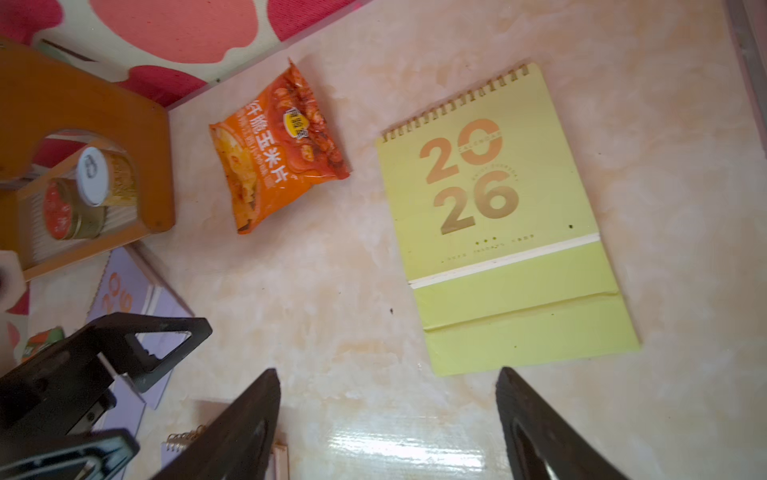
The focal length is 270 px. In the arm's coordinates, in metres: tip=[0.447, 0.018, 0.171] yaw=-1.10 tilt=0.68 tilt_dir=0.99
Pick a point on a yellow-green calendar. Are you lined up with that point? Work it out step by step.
Yellow-green calendar: at (509, 272)
Where the gripper would land if lowered vertically: (451, 313)
Error right in the image ≈ 0.048 m
Error up in the image ≈ 0.035 m
Image right, in the arm's axes = (cos(yaw), sin(yaw)) = (cos(-1.10), sin(-1.10)) = (0.454, -0.891)
Image up, in the arm's axes = (-sin(yaw), cos(yaw)) = (0.891, 0.454)
Move = error right * image right + error up * image up = 0.048 * (0.454, -0.891) + 0.035 * (0.891, 0.454) = (0.053, -0.027) m
Goal = tip + move = (0.447, 0.018) + (0.053, -0.027) = (0.500, -0.009) m
Distance to move = sqrt(0.053^2 + (-0.027)^2) = 0.059 m
Lined up (within 0.02 m)? 0.059 >= 0.02, so no
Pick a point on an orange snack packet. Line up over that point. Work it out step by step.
Orange snack packet: at (275, 147)
Where the gripper would land if lowered vertically: (451, 313)
Error right in the image ≈ -0.166 m
Error up in the image ≈ 0.151 m
Image right, in the arm's axes = (cos(yaw), sin(yaw)) = (cos(-1.10), sin(-1.10)) = (0.454, -0.891)
Image up, in the arm's axes = (-sin(yaw), cos(yaw)) = (0.891, 0.454)
Move = error right * image right + error up * image up = -0.166 * (0.454, -0.891) + 0.151 * (0.891, 0.454) = (0.059, 0.216) m
Goal = tip + move = (0.447, 0.018) + (0.059, 0.216) = (0.506, 0.234) m
Distance to move = sqrt(0.059^2 + 0.216^2) = 0.224 m
Already lined up (within 0.02 m)? 0.224 >= 0.02, so no
